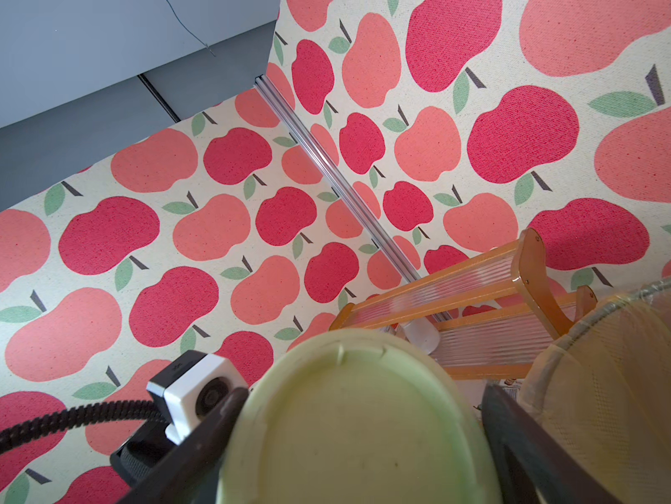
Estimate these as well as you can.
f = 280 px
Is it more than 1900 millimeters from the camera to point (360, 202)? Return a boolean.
False
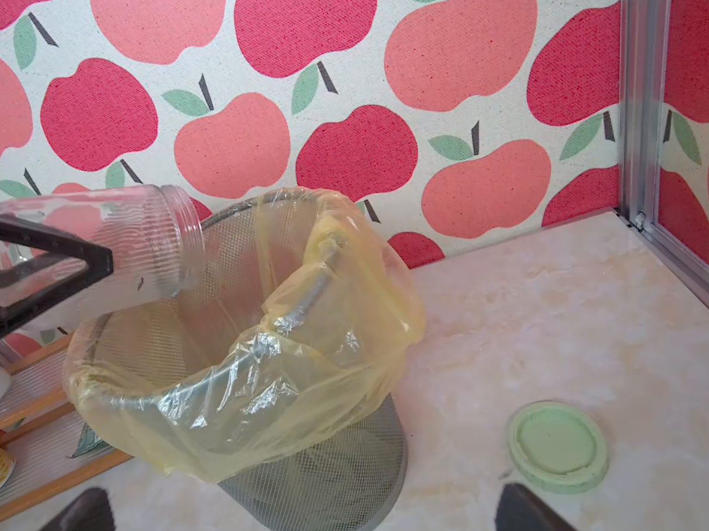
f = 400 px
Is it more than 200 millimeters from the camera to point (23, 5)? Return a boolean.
True
